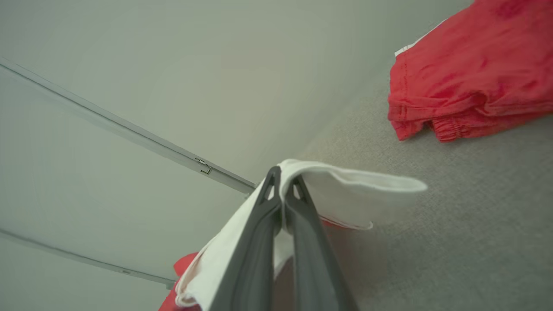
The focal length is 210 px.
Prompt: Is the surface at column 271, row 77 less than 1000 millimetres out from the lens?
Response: Yes.

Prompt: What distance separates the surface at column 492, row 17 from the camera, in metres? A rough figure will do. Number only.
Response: 0.18

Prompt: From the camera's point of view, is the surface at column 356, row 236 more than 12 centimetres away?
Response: Yes.

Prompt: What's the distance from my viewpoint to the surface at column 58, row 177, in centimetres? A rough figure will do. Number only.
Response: 69

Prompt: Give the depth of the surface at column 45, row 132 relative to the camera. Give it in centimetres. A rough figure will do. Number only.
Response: 61

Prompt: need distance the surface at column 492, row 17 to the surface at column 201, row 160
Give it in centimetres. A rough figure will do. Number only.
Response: 71

